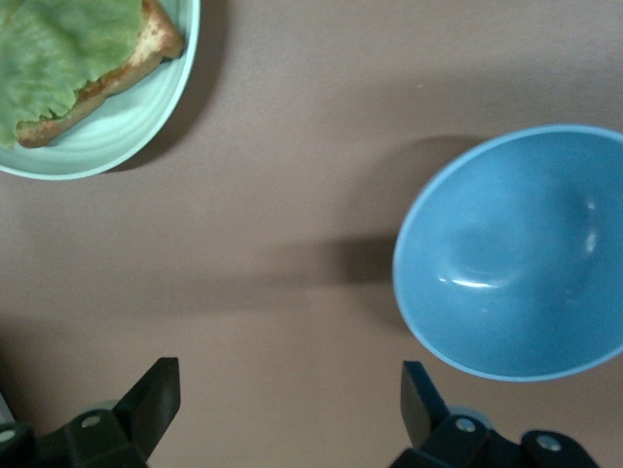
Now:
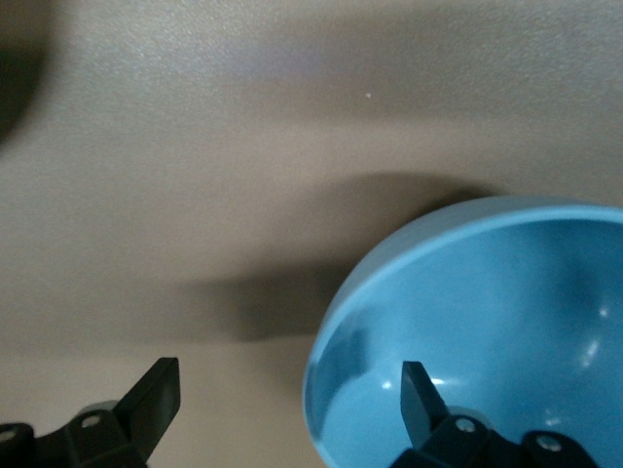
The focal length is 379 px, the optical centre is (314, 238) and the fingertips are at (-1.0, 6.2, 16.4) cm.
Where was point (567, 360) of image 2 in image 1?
[574, 249]
